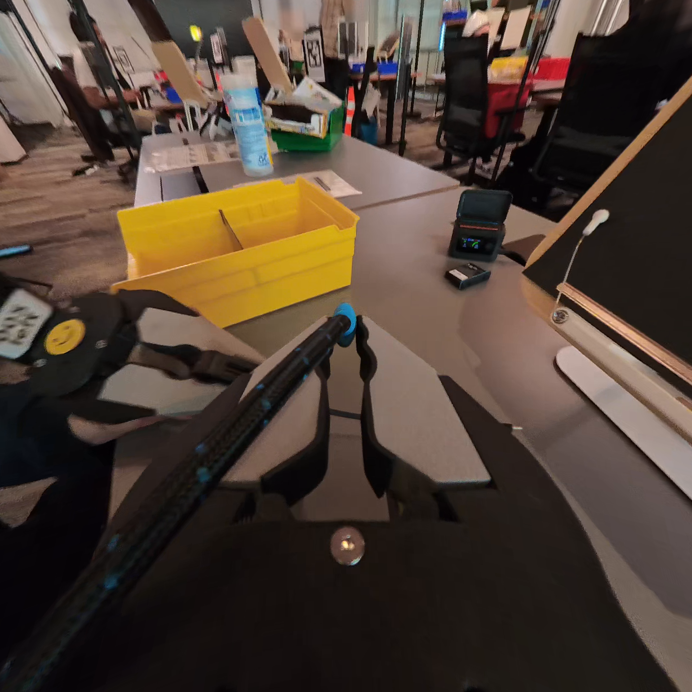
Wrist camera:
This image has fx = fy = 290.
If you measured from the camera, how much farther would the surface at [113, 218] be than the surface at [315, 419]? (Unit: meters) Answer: 2.521 metres
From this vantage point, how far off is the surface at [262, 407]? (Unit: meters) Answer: 0.080 metres
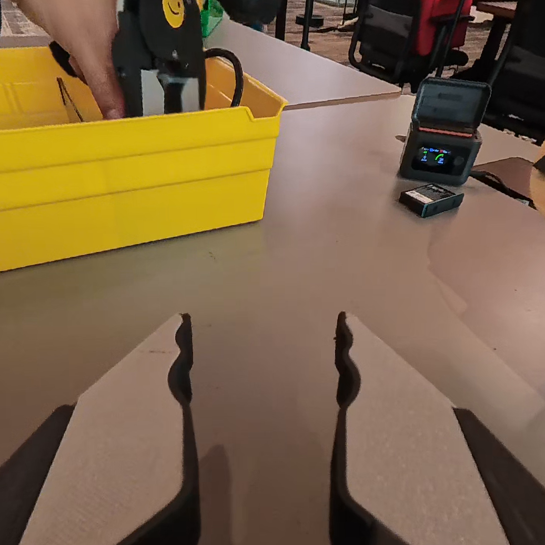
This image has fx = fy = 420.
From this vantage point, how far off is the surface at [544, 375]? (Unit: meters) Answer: 0.276 metres
